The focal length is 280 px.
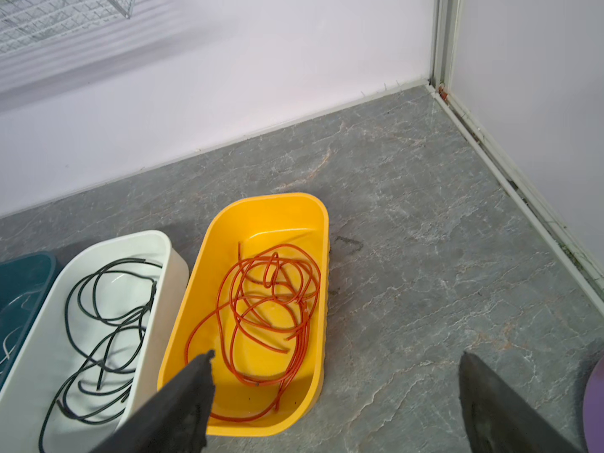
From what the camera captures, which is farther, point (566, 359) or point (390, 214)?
point (390, 214)

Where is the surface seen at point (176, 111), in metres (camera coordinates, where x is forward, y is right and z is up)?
(0.576, -0.242, 0.214)

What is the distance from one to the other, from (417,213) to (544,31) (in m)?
0.25

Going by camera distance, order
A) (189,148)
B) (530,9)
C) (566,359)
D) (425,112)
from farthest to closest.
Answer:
(189,148)
(425,112)
(530,9)
(566,359)

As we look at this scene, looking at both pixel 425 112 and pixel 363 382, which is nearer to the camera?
pixel 363 382

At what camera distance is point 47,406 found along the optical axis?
378mm

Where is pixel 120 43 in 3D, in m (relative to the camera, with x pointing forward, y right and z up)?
(0.485, -0.295, 0.281)

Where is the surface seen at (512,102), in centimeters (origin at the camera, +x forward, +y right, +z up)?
(37.9, 31.6, 17.3)

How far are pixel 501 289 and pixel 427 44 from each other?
46.0 centimetres

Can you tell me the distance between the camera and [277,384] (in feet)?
1.06

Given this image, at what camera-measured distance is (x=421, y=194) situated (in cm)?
39.7

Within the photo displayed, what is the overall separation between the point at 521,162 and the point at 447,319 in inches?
10.93

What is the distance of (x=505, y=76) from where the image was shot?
37.9cm

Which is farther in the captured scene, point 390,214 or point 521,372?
point 390,214

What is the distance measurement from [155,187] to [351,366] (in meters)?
0.48

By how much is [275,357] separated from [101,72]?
1.738ft

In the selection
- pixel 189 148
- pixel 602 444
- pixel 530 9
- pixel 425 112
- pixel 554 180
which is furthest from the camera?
pixel 189 148

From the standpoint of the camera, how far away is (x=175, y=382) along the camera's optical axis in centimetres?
8.8

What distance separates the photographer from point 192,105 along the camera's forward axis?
569 mm

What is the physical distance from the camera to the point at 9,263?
47.5 cm

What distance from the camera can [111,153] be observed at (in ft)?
2.07

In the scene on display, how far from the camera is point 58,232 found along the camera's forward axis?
0.59 metres

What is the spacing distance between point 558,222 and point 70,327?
0.68 m
